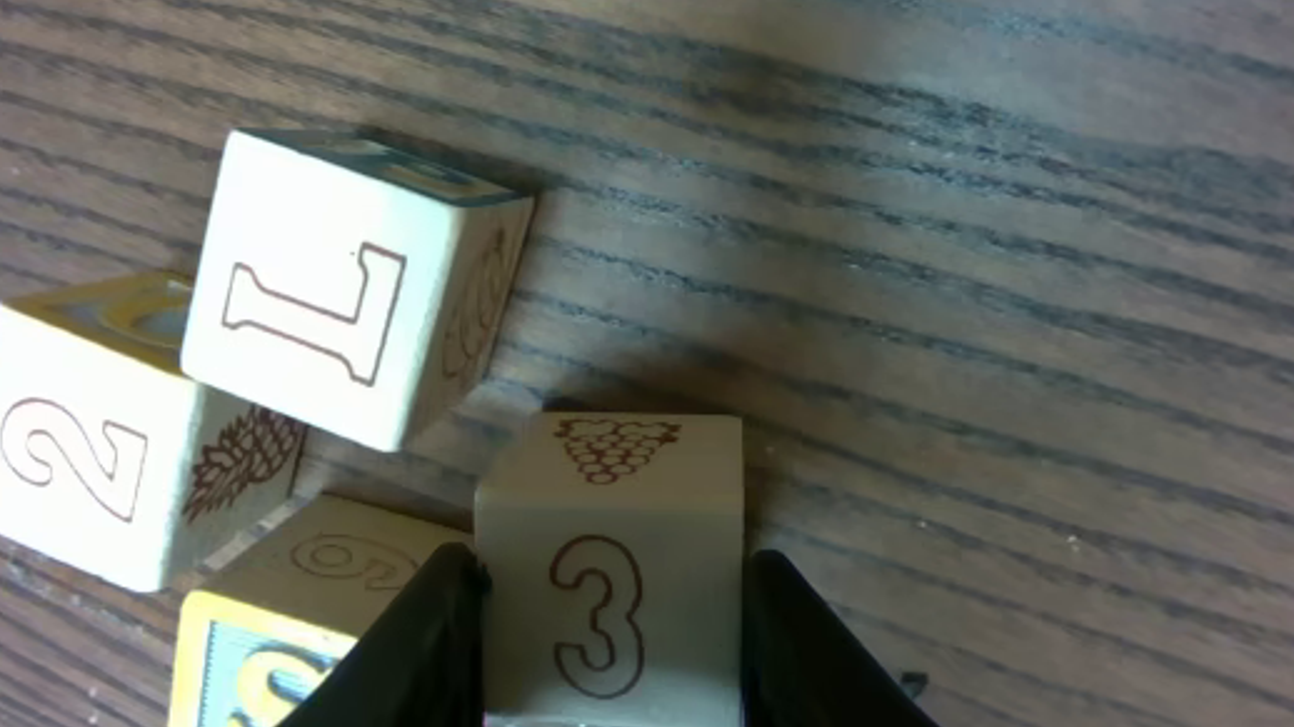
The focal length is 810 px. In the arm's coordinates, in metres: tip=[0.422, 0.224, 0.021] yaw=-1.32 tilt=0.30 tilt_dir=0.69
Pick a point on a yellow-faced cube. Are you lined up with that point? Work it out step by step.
Yellow-faced cube: pixel (288, 605)
Where the gripper would land: (633, 591)
Offset right in the image ≈ -0.044 m
Offset up in the image ≈ -0.005 m
Image right, in the arm's axes = (cos(yaw), sin(yaw)) = (cos(-1.32), sin(-1.32)) = (0.248, -0.969)
Image up, in the arm's axes = (-sin(yaw), cos(yaw)) = (0.969, 0.248)
Move = offset right * image right + offset up * image up = -0.044 * (0.248, -0.969) + (-0.005) * (0.969, 0.248) = (-0.016, 0.041) m
Goal = tip + move = (0.422, 0.224) + (-0.016, 0.041) = (0.406, 0.265) m
Distance to move = sqrt((-0.016)^2 + 0.041^2) = 0.044 m
Lined up (within 0.02 m)? 0.044 >= 0.02, so no
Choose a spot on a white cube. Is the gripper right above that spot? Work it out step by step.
White cube: pixel (610, 495)
Where the gripper would land: (633, 591)
Offset right in the image ≈ -0.002 m
Offset up in the image ≈ 0.013 m
Image right, in the arm's axes = (cos(yaw), sin(yaw)) = (cos(-1.32), sin(-1.32)) = (0.248, -0.969)
Image up, in the arm's axes = (-sin(yaw), cos(yaw)) = (0.969, 0.248)
Move = offset right * image right + offset up * image up = -0.002 * (0.248, -0.969) + 0.013 * (0.969, 0.248) = (0.012, 0.005) m
Goal = tip + move = (0.422, 0.224) + (0.012, 0.005) = (0.434, 0.229) m
Distance to move = sqrt(0.012^2 + 0.005^2) = 0.013 m
Lined up (within 0.02 m)? 0.013 < 0.02, so yes
